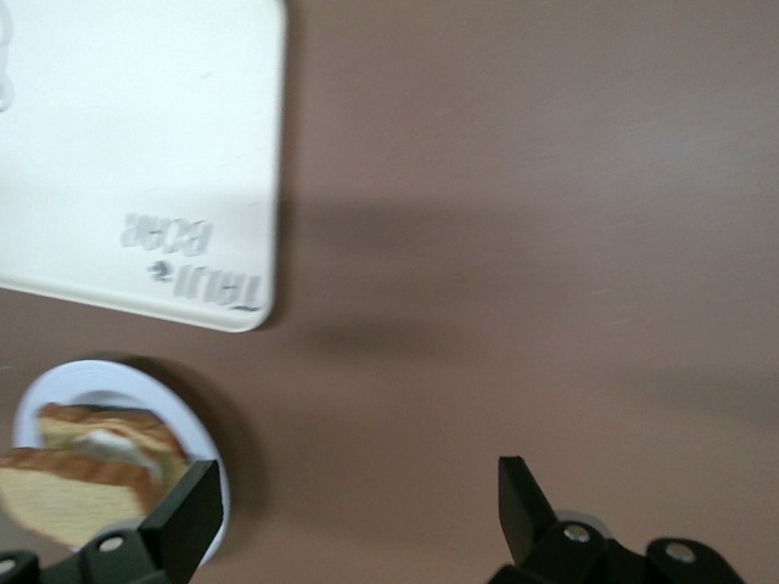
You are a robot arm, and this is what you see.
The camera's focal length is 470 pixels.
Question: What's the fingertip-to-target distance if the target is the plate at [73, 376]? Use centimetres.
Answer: 36.5 centimetres

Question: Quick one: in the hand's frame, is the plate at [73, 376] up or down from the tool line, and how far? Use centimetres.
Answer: down: 4.1 centimetres

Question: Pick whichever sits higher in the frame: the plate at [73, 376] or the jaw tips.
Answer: the plate at [73, 376]

